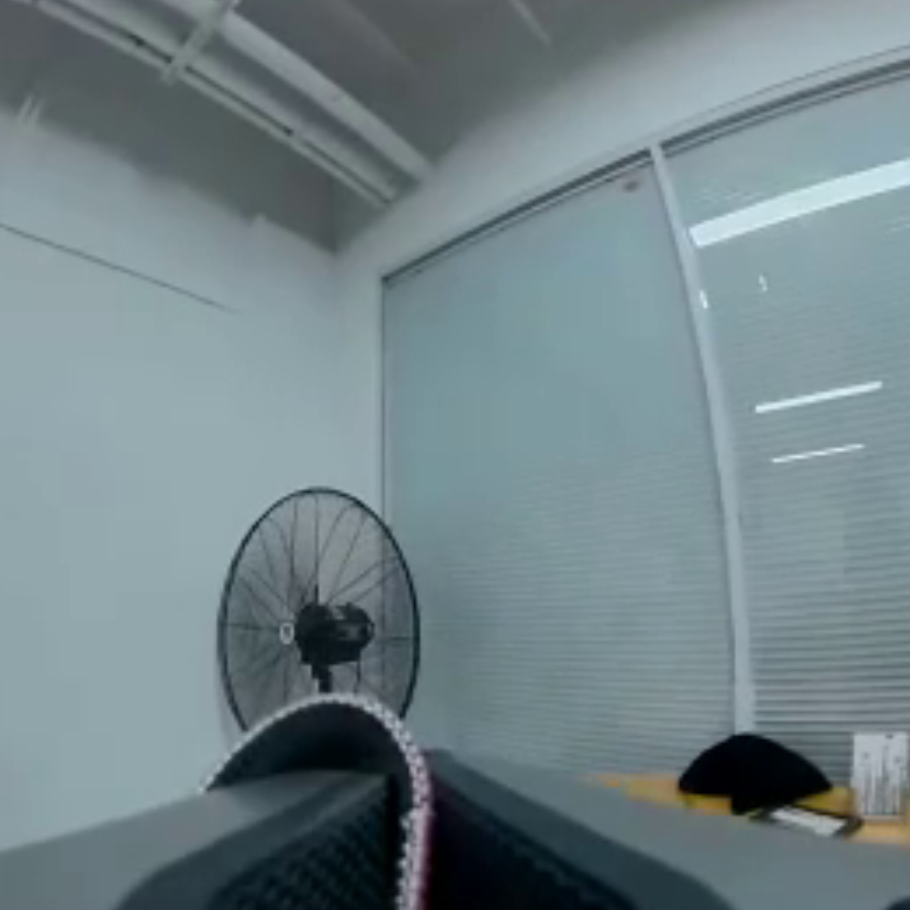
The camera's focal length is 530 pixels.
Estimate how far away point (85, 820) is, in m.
1.12
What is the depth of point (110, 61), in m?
1.39
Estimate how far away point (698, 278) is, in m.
1.13
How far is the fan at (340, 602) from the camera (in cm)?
142.2
